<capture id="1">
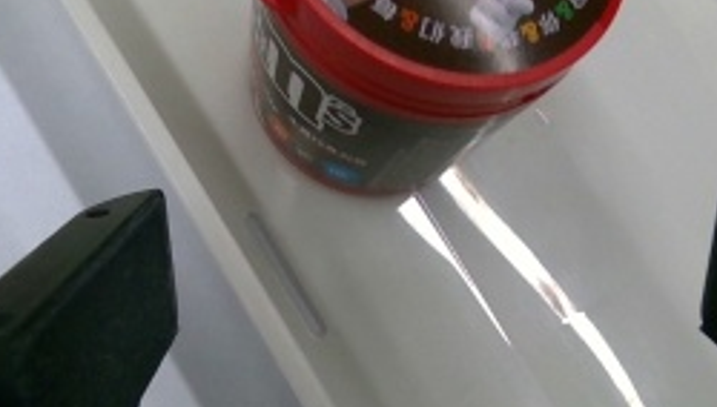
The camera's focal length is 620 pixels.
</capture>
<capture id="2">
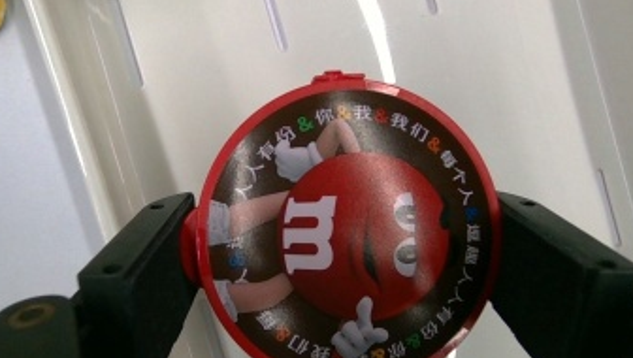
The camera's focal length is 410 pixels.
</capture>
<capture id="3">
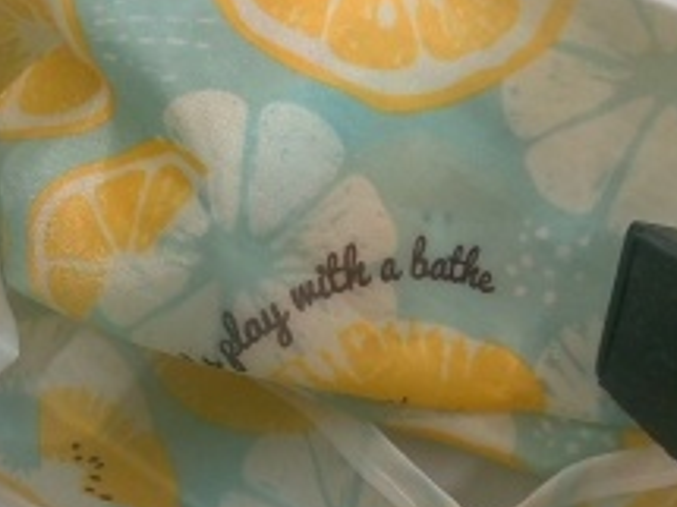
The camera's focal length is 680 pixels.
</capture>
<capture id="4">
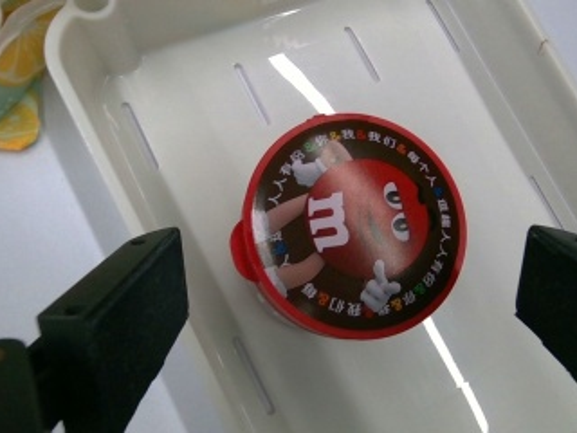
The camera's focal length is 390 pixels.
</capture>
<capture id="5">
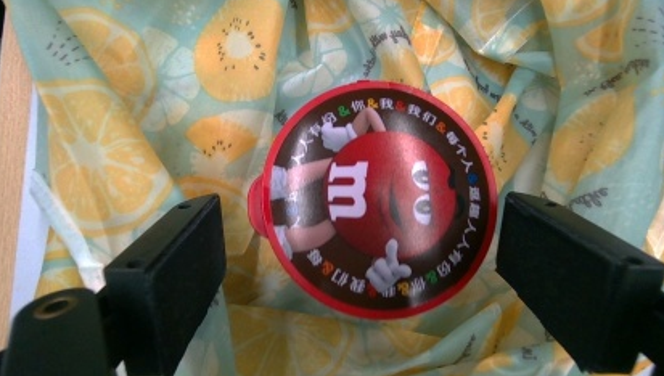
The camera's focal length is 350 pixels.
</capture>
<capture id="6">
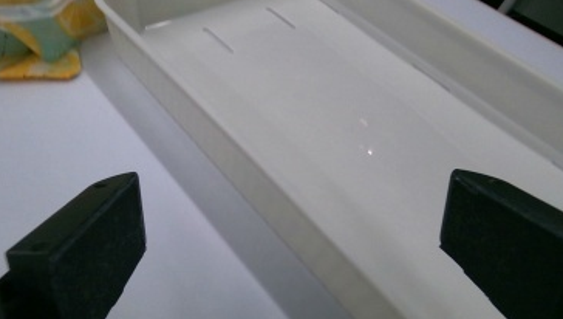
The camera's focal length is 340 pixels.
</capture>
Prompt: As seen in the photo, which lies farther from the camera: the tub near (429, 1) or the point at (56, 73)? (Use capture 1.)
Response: the point at (56, 73)

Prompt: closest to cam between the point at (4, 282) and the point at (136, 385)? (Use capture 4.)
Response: the point at (136, 385)

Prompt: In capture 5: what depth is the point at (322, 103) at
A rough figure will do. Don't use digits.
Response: nine centimetres

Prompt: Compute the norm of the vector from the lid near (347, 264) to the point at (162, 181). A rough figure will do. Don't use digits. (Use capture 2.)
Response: ten centimetres

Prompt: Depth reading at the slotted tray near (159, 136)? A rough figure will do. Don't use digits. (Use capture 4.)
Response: eighteen centimetres

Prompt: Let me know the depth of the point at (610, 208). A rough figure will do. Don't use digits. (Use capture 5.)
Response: twelve centimetres

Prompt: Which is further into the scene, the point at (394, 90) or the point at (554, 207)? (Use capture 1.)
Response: the point at (554, 207)

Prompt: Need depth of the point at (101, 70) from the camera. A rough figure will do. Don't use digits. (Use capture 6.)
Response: twenty-one centimetres

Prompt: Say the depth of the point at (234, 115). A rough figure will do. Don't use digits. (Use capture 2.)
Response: sixteen centimetres

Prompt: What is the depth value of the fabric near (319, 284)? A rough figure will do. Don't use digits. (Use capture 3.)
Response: nine centimetres

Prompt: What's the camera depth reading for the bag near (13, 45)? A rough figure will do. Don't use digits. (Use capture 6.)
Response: eighteen centimetres

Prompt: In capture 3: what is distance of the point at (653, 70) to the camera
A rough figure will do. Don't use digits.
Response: ten centimetres

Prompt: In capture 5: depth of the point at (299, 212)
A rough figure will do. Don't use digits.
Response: nine centimetres

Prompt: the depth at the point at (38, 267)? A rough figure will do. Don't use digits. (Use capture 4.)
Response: seventeen centimetres

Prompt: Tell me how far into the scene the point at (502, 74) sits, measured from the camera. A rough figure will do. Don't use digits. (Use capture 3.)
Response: nine centimetres

